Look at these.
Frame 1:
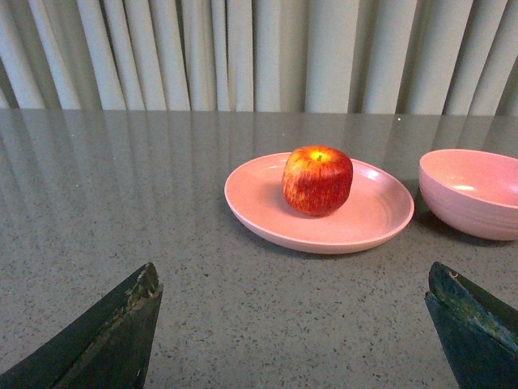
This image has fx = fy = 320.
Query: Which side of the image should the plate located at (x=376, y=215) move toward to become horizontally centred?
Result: Left
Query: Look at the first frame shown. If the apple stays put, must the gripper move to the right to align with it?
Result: Yes
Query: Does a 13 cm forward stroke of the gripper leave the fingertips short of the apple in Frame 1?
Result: Yes
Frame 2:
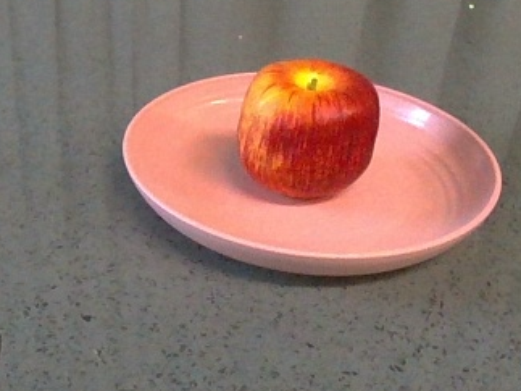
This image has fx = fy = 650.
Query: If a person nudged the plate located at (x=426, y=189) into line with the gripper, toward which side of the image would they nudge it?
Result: Left
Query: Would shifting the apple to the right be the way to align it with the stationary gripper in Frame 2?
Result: No
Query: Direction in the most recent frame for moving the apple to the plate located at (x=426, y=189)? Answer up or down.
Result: Down
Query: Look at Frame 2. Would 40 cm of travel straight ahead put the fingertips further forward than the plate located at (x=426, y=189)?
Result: Yes
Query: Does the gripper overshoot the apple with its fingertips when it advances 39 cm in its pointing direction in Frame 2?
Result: Yes
